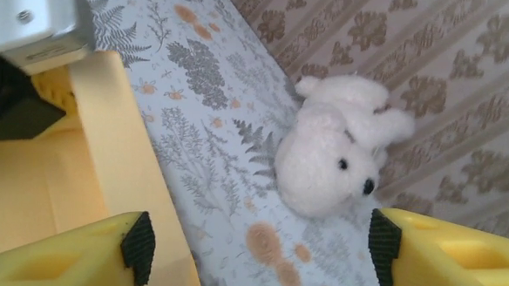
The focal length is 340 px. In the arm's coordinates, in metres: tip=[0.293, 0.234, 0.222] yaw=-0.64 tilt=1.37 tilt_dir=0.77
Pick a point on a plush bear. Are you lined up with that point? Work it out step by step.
Plush bear: pixel (339, 149)
Spot straight below the gripper: below the image
Error right in the image: about 0.203 m
Error up in the image: about 0.213 m
Image right, in the arm's axes = (cos(yaw), sin(yaw)) = (cos(-0.64), sin(-0.64)) = (0.802, -0.597)
Image up, in the arm's axes = (-sin(yaw), cos(yaw)) = (0.597, 0.802)
Move = error right * image right + error up * image up = 0.203 * (0.802, -0.597) + 0.213 * (0.597, 0.802) = (0.290, 0.050) m
New position = tip + move = (0.293, 0.234) + (0.290, 0.050) = (0.583, 0.284) m
Length of the move = sqrt(0.290^2 + 0.050^2) = 0.294 m
Lined up (within 0.02 m)? 0.294 >= 0.02, so no
